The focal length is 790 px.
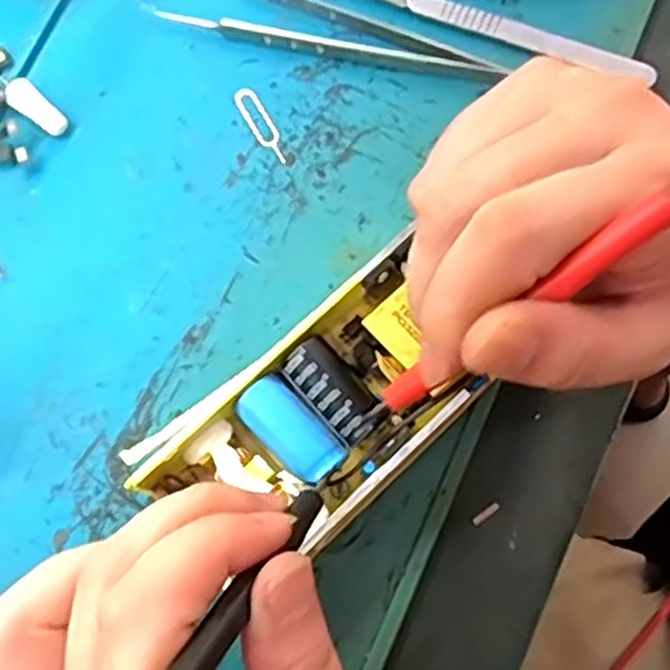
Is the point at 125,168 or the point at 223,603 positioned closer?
the point at 223,603

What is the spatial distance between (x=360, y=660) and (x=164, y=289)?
0.473ft

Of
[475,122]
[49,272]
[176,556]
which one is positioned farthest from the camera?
[49,272]

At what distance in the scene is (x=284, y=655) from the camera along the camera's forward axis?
0.178 m

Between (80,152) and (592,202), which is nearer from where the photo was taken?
(592,202)

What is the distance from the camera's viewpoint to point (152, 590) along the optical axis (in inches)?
6.43

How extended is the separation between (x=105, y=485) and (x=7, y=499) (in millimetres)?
33

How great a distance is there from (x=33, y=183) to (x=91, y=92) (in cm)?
4.2

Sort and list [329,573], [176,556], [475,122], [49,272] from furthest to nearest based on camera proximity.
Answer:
[49,272]
[329,573]
[475,122]
[176,556]

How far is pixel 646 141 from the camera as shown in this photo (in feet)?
0.598

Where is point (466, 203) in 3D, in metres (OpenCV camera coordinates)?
(0.031, -0.031, 0.187)

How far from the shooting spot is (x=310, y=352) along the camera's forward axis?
0.254m

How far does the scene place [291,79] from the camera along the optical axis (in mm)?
302

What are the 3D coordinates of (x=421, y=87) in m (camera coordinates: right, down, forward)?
(0.033, -0.093, 0.299)

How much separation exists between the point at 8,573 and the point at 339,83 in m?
0.210

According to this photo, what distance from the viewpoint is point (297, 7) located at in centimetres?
30.4

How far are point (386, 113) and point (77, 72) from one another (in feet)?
0.387

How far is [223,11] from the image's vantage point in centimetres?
30.6

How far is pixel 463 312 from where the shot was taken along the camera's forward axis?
0.606 ft

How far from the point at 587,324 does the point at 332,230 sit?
0.416 feet

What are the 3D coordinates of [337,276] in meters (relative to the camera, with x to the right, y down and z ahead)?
(0.001, -0.021, 0.284)

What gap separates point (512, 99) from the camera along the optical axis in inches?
8.36
